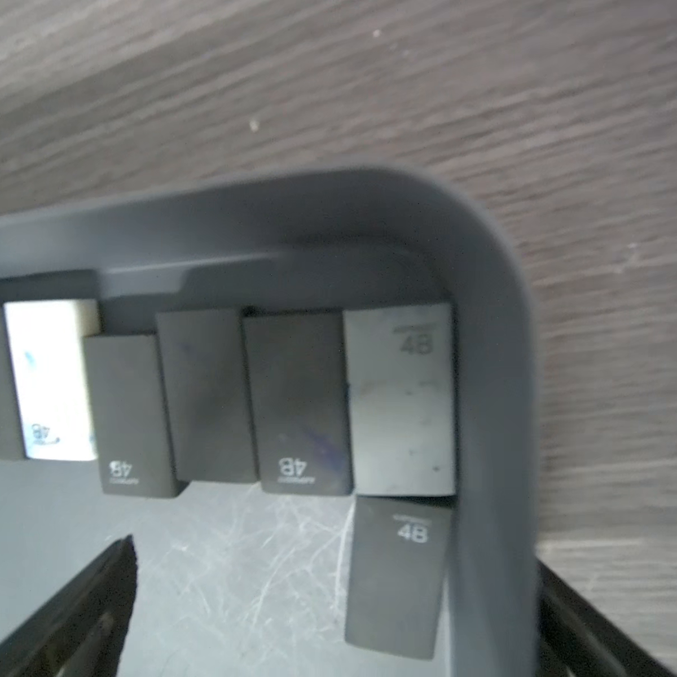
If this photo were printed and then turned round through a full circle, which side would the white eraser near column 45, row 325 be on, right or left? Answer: left
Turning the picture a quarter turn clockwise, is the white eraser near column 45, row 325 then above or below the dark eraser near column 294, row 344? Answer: above
